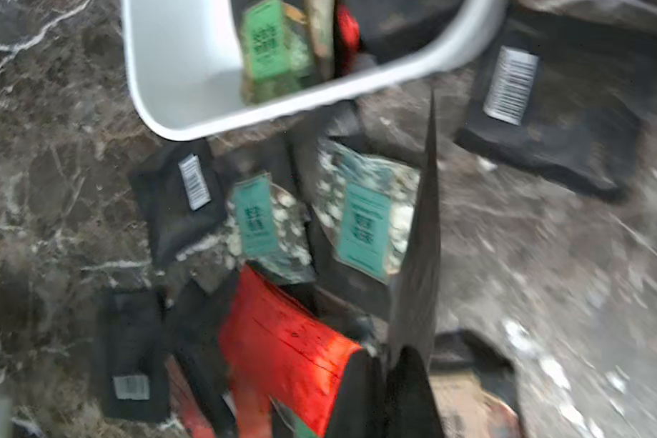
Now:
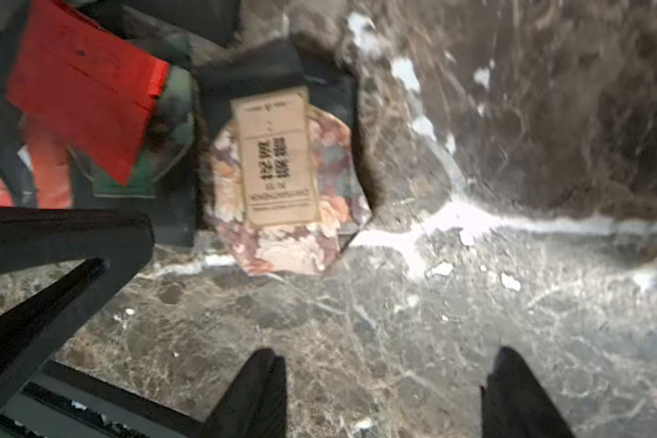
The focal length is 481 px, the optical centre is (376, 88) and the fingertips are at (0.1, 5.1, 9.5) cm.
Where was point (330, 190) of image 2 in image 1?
out of view
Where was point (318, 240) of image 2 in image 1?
out of view
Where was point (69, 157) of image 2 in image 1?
[272, 409]
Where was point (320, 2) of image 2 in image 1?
[482, 309]
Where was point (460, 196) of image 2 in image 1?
out of view
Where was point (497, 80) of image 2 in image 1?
[630, 388]
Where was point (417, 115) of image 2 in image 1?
[567, 406]
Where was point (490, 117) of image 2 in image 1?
[627, 416]
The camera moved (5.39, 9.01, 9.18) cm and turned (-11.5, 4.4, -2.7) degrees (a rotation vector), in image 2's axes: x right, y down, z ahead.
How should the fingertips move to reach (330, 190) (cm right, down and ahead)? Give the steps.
In image 1: out of view, so can't triangulate
Depth ≈ 18.4 cm
Right of the camera ≈ -1.8 cm
Down from the camera ≈ 3.6 cm
Offset = (right, down, depth) - fingertips = (-1.8, 3.6, 18.4) - (0.1, 5.1, 9.5) = (-1.9, -1.5, 8.9) cm
Between the fingers? no
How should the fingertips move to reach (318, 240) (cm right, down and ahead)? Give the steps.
In image 1: out of view, so can't triangulate
Depth ≈ 18.7 cm
Right of the camera ≈ -2.3 cm
Down from the camera ≈ 5.5 cm
Offset = (right, down, depth) - fingertips = (-2.3, 5.5, 18.7) - (0.1, 5.1, 9.5) = (-2.4, 0.4, 9.2) cm
Between the fingers? no
